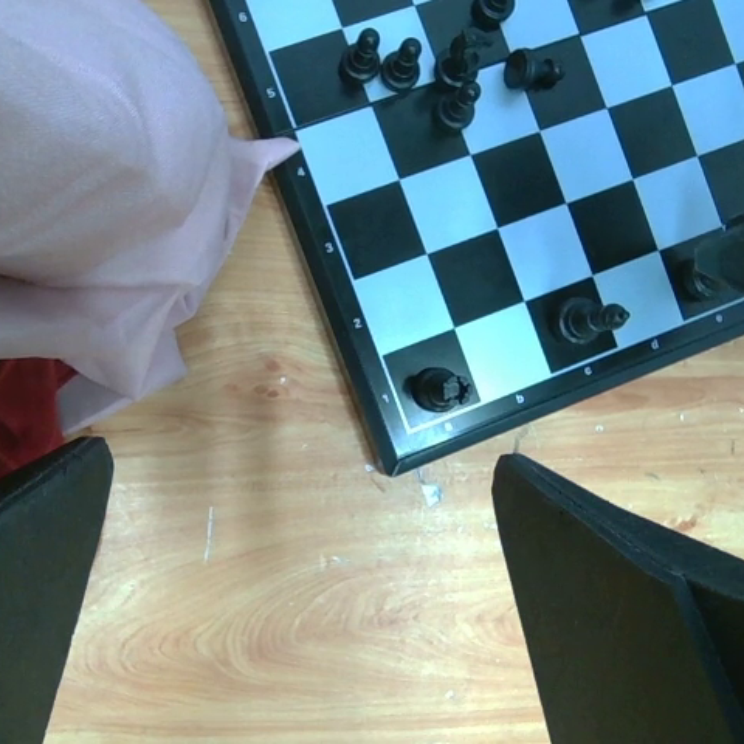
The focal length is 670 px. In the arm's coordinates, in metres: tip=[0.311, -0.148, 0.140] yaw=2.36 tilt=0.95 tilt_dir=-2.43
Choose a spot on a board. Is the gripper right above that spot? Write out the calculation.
Board: pixel (533, 210)
Where the gripper would land: (265, 445)
Gap right in the image ≈ 0.106 m
Gap up in the image ≈ 0.099 m
Image right, in the arm's axes = (cos(yaw), sin(yaw)) = (cos(2.36), sin(2.36)) = (-0.710, 0.704)
Image up, in the arm's axes = (-sin(yaw), cos(yaw)) = (-0.704, -0.710)
Move = gap right × image right + gap up × image up = 0.106 × (-0.710, 0.704) + 0.099 × (-0.704, -0.710) = (-0.145, 0.004) m
New position = tip + move = (0.311, -0.148) + (-0.145, 0.004) = (0.166, -0.144) m
Length of the move = √((-0.145)² + 0.004²) = 0.145 m
Lined up (within 0.02 m)? 0.145 ≥ 0.02, so no
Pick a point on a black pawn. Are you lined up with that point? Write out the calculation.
Black pawn: pixel (402, 70)
Where the gripper would land: (265, 445)
Gap right in the image ≈ 0.048 m
Gap up in the image ≈ 0.148 m
Image right, in the arm's axes = (cos(yaw), sin(yaw)) = (cos(2.36), sin(2.36)) = (-0.710, 0.704)
Image up, in the arm's axes = (-sin(yaw), cos(yaw)) = (-0.704, -0.710)
Move = gap right × image right + gap up × image up = 0.048 × (-0.710, 0.704) + 0.148 × (-0.704, -0.710) = (-0.138, -0.071) m
New position = tip + move = (0.311, -0.148) + (-0.138, -0.071) = (0.173, -0.219) m
Length of the move = √((-0.138)² + (-0.071)²) = 0.155 m
Lined up (within 0.02 m)? 0.155 ≥ 0.02, so no
